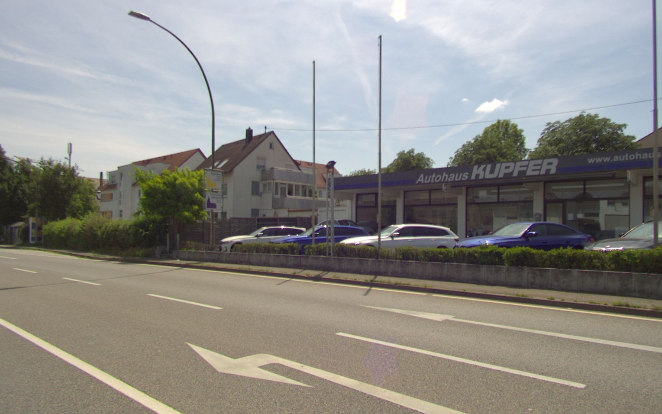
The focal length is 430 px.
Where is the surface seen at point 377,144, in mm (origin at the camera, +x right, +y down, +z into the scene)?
(1439, -1864, 13309)

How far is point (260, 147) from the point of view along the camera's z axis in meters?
46.3

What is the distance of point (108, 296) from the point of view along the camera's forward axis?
1003cm

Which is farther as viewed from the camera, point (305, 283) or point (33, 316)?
point (305, 283)

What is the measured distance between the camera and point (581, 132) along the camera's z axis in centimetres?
3894

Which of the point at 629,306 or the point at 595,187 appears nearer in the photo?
the point at 629,306

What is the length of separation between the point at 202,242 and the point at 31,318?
54.8 ft

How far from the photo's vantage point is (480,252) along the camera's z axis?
407 inches

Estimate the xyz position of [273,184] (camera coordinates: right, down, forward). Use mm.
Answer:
(-5773, -2195, 44321)

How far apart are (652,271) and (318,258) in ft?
29.3

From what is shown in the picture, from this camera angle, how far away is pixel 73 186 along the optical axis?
49.0m

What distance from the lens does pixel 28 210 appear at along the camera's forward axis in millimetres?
49823

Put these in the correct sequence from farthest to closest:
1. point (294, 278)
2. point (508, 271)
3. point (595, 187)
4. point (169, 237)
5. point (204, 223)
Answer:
1. point (204, 223)
2. point (169, 237)
3. point (595, 187)
4. point (294, 278)
5. point (508, 271)

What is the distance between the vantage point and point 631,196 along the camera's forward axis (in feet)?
70.6

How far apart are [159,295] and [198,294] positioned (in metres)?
0.88

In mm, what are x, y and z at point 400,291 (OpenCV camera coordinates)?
(1604, 1900, 9850)

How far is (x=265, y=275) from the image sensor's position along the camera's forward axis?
13.6 meters

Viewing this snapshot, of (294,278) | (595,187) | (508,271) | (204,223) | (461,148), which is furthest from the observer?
(461,148)

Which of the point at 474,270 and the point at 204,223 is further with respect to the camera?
the point at 204,223

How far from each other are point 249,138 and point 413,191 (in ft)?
91.7

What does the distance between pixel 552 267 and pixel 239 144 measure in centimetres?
4543

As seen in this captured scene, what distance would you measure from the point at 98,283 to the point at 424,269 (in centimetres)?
945

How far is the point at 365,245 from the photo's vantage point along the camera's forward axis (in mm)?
14624
